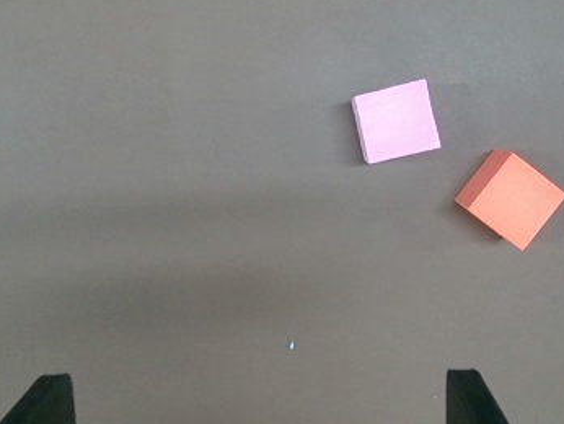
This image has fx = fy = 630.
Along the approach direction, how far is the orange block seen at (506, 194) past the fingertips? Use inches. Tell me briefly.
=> The orange block seen at (506, 194): 14.6 inches.
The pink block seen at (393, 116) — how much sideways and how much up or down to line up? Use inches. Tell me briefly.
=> 3.6 inches right and 1.8 inches up, then it's aligned.
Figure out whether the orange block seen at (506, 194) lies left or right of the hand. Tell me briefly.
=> Easy: right.
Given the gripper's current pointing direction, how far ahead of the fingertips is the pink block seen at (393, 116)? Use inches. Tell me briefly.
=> Close to 15.0 inches.
